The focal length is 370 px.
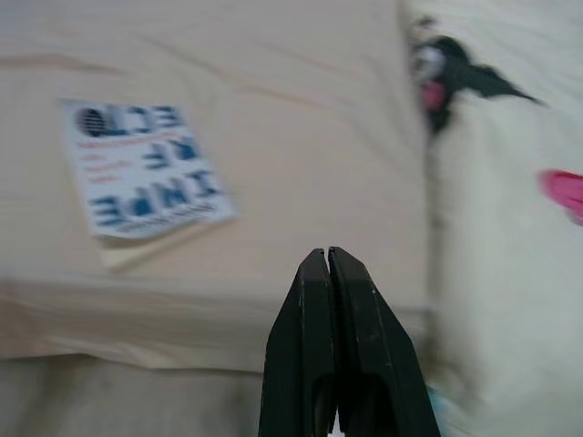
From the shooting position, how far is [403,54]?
1.881 feet

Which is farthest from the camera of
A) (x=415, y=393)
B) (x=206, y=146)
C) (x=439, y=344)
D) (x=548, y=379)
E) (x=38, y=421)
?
(x=38, y=421)

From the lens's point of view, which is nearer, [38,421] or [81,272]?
[81,272]

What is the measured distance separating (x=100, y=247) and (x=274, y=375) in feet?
1.32

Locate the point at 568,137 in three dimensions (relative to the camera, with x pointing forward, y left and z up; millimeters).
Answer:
(424, -322, 92)

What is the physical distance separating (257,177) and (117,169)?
0.16m

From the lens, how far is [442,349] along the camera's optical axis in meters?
0.38

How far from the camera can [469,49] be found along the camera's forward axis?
1.654 ft

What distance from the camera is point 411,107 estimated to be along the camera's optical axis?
51.3 centimetres

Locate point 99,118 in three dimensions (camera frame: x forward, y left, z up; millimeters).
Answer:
(437, 228, 117)

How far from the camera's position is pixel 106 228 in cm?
38.5

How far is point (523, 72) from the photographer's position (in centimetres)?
48.2

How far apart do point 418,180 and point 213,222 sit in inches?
9.94

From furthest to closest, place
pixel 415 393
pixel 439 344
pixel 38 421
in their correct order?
pixel 38 421
pixel 439 344
pixel 415 393

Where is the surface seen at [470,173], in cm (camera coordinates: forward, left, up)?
(40.4, -19.7, 4.8)

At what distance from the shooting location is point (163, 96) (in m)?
0.53

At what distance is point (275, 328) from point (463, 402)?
0.37 meters

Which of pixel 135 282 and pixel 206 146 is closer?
pixel 135 282

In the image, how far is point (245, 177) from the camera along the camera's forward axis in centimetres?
46.0

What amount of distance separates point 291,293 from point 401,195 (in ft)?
1.27

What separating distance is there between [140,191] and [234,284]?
0.15 meters

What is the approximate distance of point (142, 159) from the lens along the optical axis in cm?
43.7
